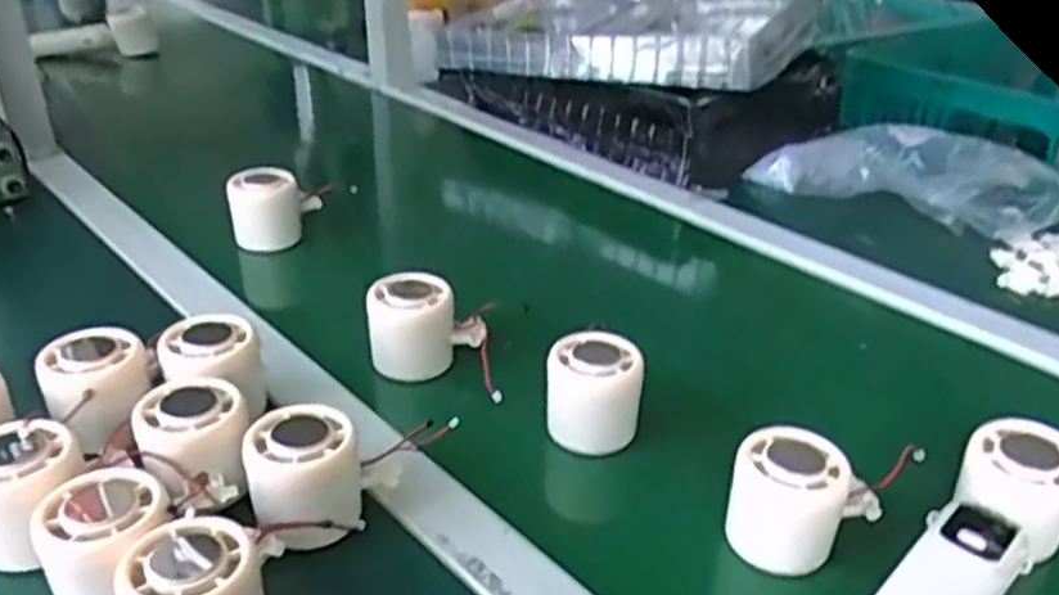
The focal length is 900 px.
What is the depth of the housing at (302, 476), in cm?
45.5
